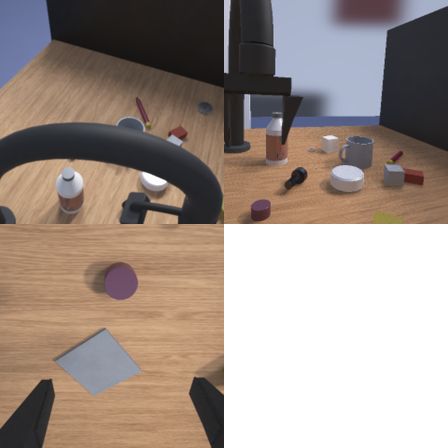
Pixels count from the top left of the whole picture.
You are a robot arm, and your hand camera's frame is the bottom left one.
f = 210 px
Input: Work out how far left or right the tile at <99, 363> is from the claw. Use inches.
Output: 0.7 in left.
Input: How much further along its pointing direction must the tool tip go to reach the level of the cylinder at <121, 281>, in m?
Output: 0.123 m.
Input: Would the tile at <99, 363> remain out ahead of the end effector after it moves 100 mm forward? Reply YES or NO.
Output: YES.
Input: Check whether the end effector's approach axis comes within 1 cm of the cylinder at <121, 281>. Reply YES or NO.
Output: NO.
